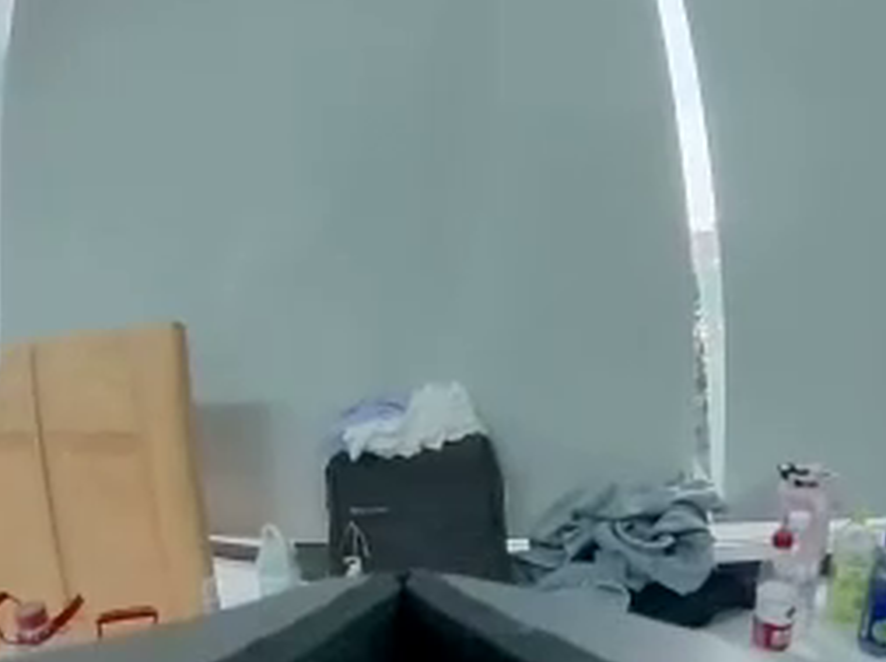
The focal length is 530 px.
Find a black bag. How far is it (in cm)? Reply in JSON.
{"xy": [418, 513], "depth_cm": 88.7}
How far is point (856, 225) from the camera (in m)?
0.741
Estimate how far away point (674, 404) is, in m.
0.896
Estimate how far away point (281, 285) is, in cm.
106.0
